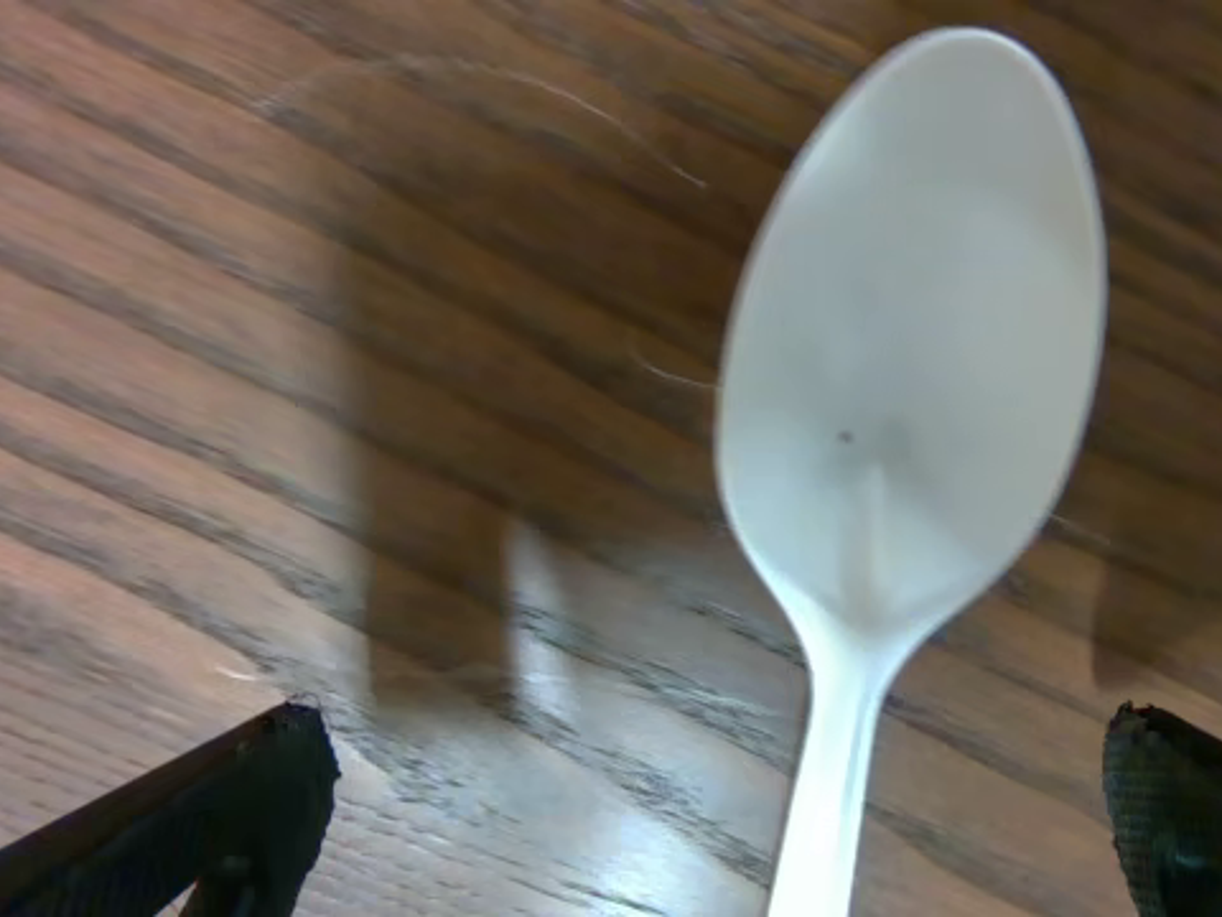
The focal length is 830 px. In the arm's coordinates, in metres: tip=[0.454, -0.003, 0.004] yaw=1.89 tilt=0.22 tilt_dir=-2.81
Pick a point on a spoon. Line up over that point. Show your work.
Spoon: pixel (915, 342)
Where the gripper would land: (701, 694)
Gap right in the image ≈ 0.023 m
Gap up in the image ≈ 0.047 m
Image right, in the arm's axes = (cos(yaw), sin(yaw)) = (cos(1.89), sin(1.89)) = (-0.314, 0.949)
Image up, in the arm's axes = (-sin(yaw), cos(yaw)) = (-0.949, -0.314)
Move = gap right * image right + gap up * image up = 0.023 * (-0.314, 0.949) + 0.047 * (-0.949, -0.314) = (-0.052, 0.007) m
Goal = tip + move = (0.454, -0.003) + (-0.052, 0.007) = (0.402, 0.004) m
Distance to move = sqrt((-0.052)^2 + 0.007^2) = 0.052 m
Lined up already (within 0.02 m)? 0.052 >= 0.02, so no
